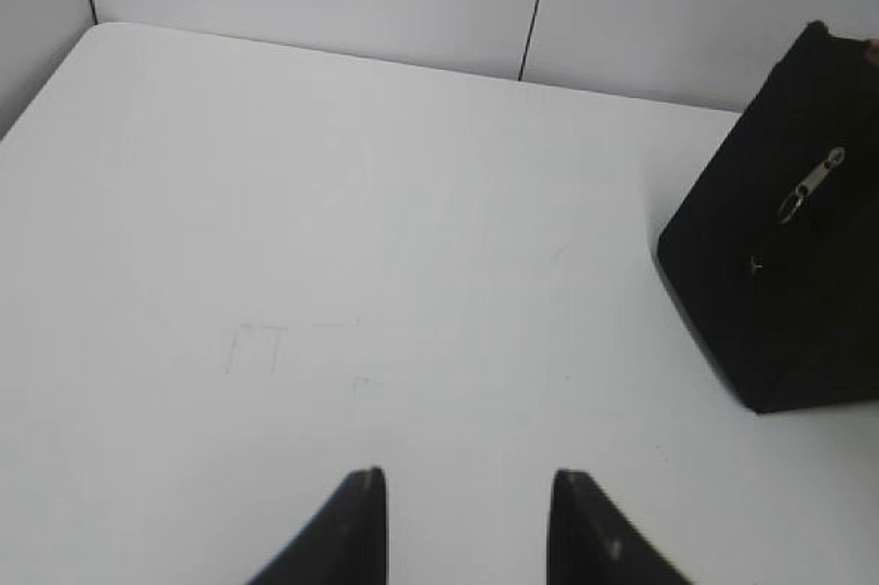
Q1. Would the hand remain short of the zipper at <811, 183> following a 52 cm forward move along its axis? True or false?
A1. False

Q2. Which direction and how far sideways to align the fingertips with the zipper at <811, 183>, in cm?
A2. right: 18.8

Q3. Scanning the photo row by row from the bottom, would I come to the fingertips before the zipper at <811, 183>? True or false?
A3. True

